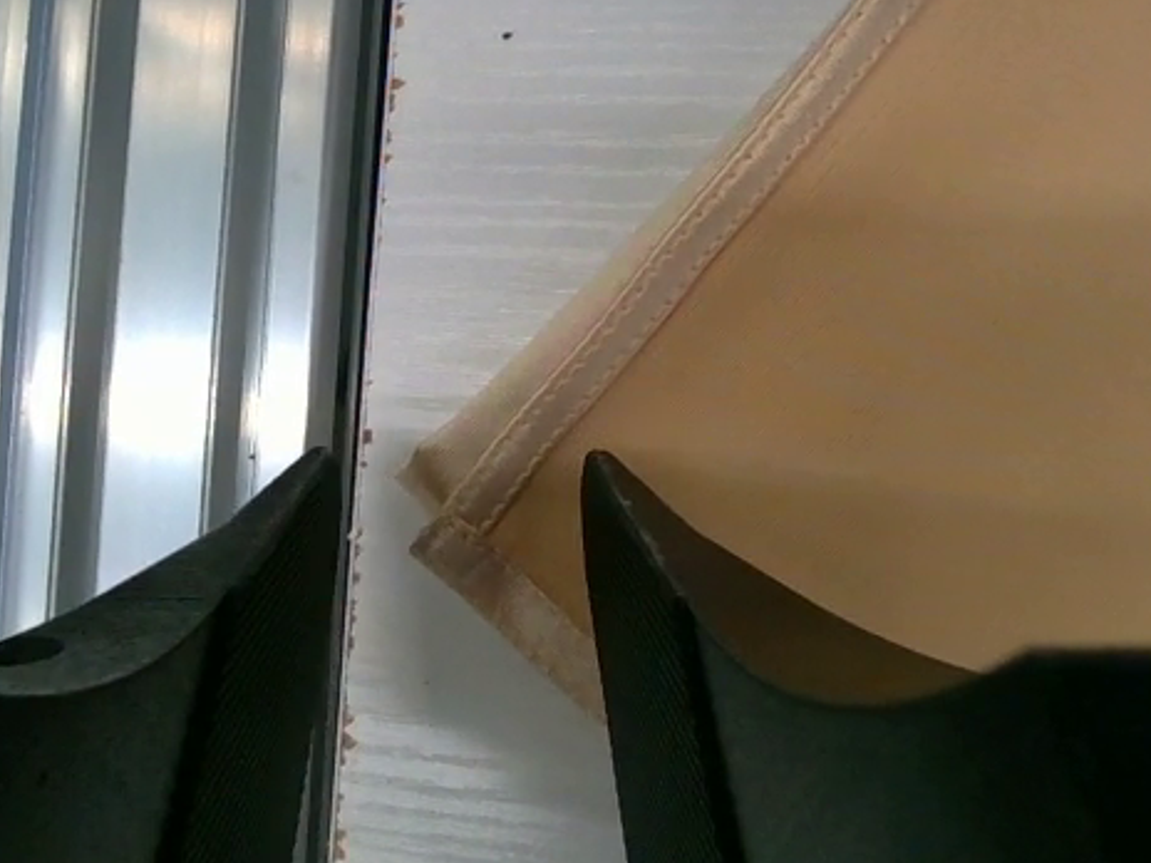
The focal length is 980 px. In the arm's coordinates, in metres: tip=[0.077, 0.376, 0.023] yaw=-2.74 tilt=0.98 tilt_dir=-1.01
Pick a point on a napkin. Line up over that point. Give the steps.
Napkin: at (966, 311)
Spot straight below the gripper: (467, 471)
Offset right in the picture: about 0.075 m
Offset up in the picture: about 0.023 m
Picture right, in the arm's axes = (cos(yaw), sin(yaw)) = (cos(-2.74), sin(-2.74)) = (-0.920, -0.391)
Picture up, in the arm's axes = (-sin(yaw), cos(yaw)) = (0.391, -0.920)
Move = offset right * picture right + offset up * picture up = 0.075 * (-0.920, -0.391) + 0.023 * (0.391, -0.920) = (-0.060, -0.050) m
Target = tip + move = (0.077, 0.376) + (-0.060, -0.050) = (0.017, 0.326) m
Length of the move = sqrt((-0.060)^2 + (-0.050)^2) = 0.078 m
Lined up before the move (within 0.02 m)? 0.078 >= 0.02, so no
